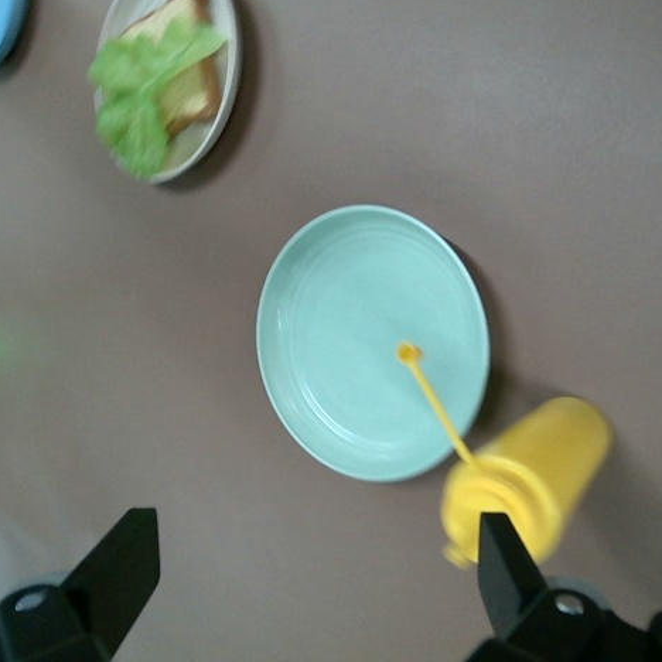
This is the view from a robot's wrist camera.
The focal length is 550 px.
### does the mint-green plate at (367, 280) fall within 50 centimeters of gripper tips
yes

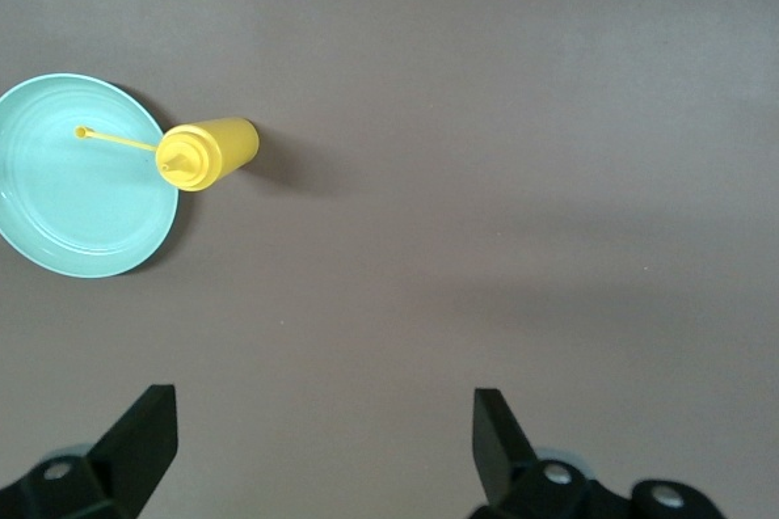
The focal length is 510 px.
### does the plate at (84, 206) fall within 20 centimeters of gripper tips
no

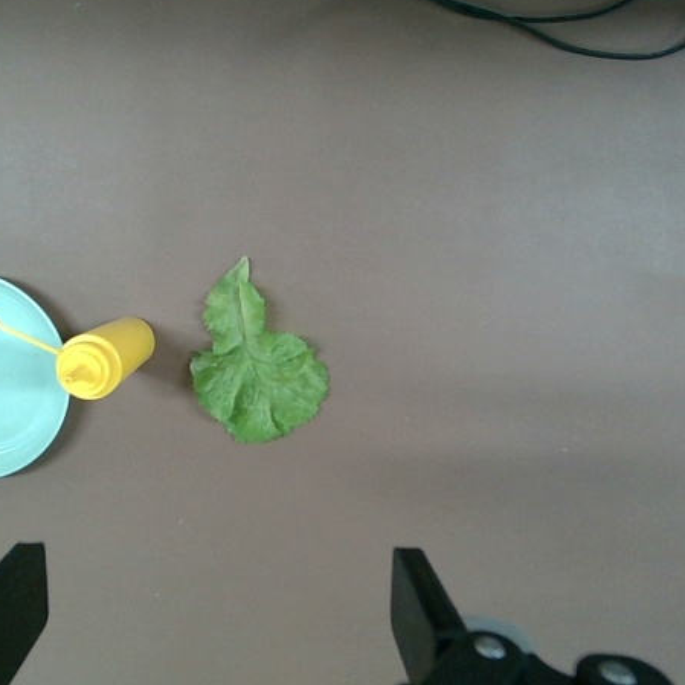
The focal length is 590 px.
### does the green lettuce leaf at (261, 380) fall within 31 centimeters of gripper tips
no

